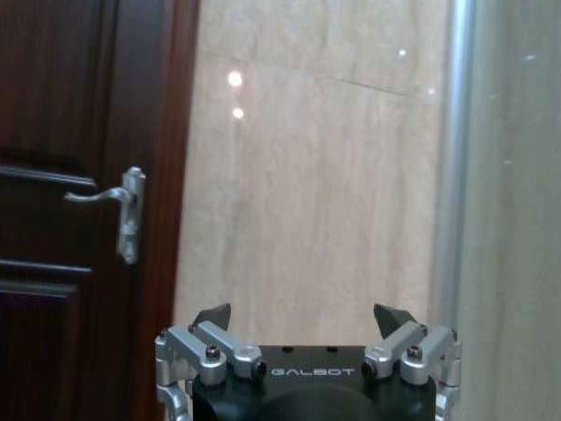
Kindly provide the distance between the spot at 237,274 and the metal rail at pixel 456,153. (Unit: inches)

I get 17.0 in.

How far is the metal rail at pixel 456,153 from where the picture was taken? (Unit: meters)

Somewhere near 0.548 m.

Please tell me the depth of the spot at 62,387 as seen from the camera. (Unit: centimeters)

It's 56.9 cm away.

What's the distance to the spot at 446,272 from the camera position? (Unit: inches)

21.0 in or so.

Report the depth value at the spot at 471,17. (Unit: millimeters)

561 mm.

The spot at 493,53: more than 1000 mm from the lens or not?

No

